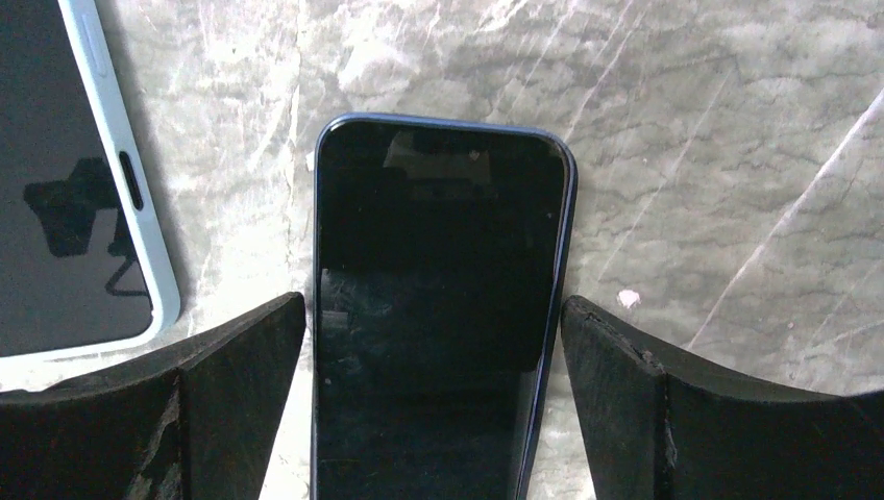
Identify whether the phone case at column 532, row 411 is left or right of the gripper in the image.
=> right
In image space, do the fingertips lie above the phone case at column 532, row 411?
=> yes
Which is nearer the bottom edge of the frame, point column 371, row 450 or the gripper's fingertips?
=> point column 371, row 450
